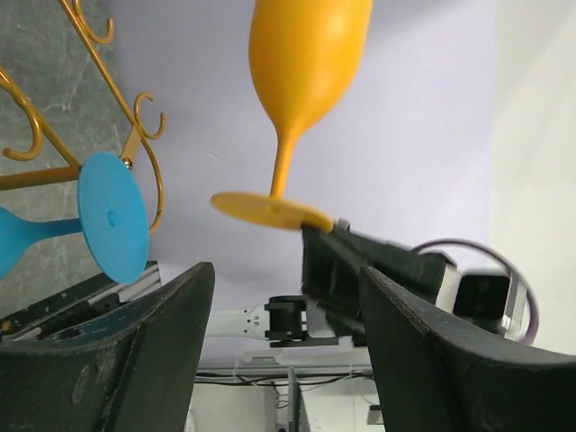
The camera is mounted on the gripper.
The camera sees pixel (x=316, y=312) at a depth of 56.3 cm.
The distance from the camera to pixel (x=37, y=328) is 53.9 cm.
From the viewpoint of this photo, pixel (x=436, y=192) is 84.4 cm away.
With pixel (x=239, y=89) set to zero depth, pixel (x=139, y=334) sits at -75.1 cm.
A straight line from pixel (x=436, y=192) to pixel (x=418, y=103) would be 21.2 cm long.
